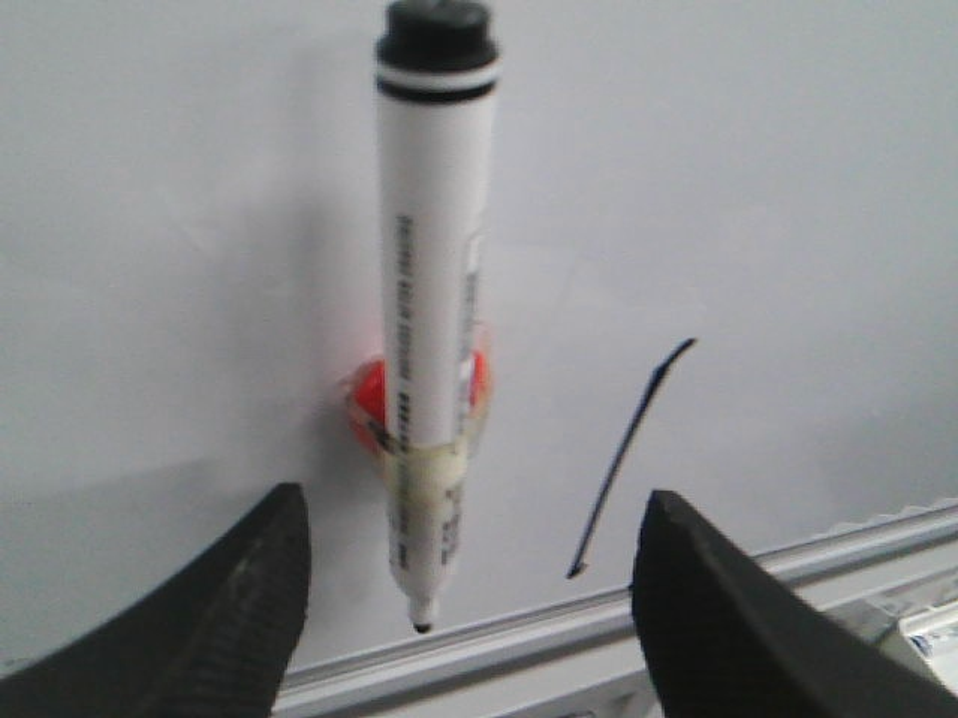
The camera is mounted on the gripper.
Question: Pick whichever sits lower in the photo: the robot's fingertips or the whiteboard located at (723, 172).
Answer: The robot's fingertips are lower in the photo.

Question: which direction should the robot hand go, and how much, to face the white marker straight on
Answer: That's 0.2 in to the left and 2.7 in up.

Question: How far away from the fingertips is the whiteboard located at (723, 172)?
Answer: roughly 3.5 in

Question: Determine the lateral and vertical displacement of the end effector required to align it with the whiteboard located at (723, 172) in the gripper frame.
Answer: To line the gripper up with the whiteboard located at (723, 172) in its own frame, it should move 2.0 in to the right and 1.9 in up.

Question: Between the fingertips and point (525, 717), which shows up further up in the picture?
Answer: The fingertips are further up in the picture.

